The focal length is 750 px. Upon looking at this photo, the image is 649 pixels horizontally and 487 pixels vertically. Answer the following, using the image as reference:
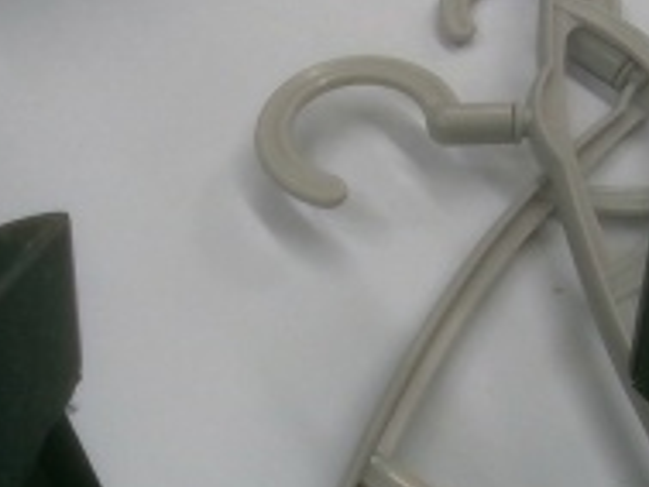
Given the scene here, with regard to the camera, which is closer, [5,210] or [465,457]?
[465,457]

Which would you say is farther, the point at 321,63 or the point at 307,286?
the point at 321,63

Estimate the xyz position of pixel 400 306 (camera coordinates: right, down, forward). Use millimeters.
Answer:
(21, 18, 217)

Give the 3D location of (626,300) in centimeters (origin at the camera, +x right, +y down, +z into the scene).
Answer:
(8.1, 1.5, 20.6)

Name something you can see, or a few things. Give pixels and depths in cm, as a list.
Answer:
- hook (276, 135): 23.3 cm

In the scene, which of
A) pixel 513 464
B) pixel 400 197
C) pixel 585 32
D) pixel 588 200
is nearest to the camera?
pixel 513 464

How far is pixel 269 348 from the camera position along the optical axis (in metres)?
0.213

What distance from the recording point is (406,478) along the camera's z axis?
7.21 inches

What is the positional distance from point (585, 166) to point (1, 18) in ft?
0.808

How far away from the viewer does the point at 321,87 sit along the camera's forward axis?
24.8 cm

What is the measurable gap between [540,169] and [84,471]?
0.536 feet

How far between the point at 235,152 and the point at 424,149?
64 millimetres

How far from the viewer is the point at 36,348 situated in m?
0.085

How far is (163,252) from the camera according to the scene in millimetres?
235

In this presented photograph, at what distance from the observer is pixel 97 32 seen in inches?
11.86

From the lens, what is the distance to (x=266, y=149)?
23.0cm

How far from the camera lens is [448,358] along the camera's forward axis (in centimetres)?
20.7

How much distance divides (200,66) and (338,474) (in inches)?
6.47
